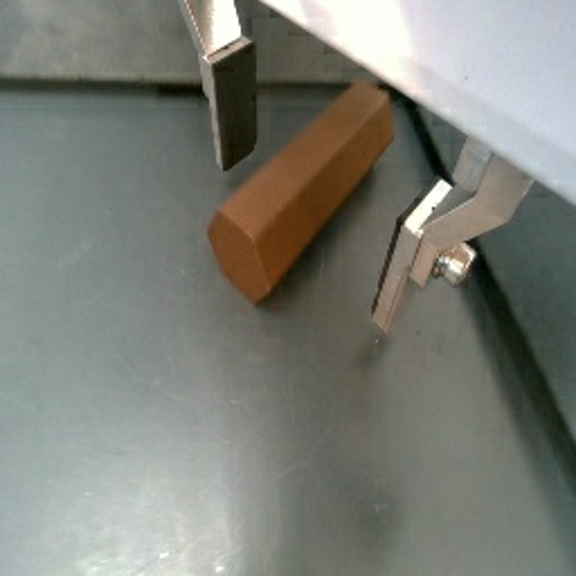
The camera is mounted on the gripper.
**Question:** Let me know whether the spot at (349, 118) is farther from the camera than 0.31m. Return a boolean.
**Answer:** false

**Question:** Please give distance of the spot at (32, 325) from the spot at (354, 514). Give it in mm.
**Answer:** approximately 126mm

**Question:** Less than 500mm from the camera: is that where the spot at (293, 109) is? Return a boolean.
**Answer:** true

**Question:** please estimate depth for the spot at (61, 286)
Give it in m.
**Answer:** approximately 0.140m

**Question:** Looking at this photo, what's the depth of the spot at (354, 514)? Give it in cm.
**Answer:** approximately 11.0cm

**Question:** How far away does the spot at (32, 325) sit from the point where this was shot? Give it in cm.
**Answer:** approximately 13.2cm

